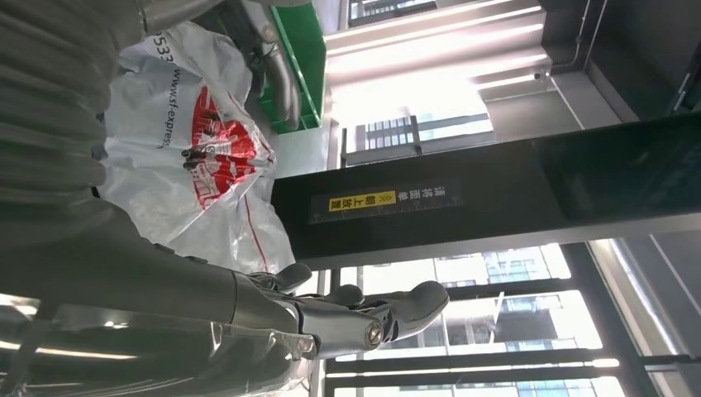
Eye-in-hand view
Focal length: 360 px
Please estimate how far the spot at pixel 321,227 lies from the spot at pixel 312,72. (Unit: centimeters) 42.6
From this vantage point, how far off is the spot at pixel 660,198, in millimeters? 394
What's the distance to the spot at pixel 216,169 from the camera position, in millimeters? 314
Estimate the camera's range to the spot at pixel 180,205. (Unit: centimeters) 28.2
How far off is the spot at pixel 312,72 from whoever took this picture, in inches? 29.9
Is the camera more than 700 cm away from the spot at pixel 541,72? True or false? False.
